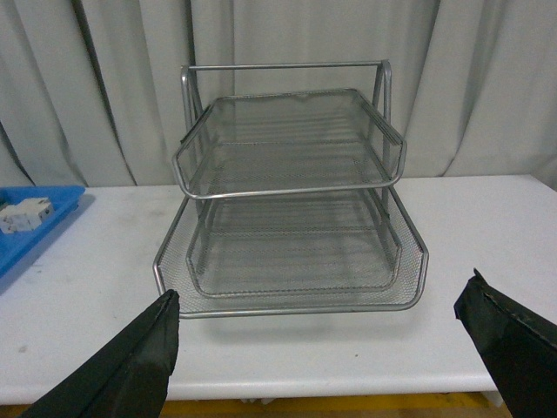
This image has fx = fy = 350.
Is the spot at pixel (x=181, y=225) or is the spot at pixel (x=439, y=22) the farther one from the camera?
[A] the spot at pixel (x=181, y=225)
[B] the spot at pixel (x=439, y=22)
[B]
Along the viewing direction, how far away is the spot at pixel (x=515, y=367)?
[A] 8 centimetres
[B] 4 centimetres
[A]
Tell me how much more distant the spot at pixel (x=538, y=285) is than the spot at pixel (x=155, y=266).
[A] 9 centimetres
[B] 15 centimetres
[B]
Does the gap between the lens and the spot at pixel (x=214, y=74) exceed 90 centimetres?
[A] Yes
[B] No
[B]
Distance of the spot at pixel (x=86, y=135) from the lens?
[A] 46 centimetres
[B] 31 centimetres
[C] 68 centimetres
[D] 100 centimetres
[C]
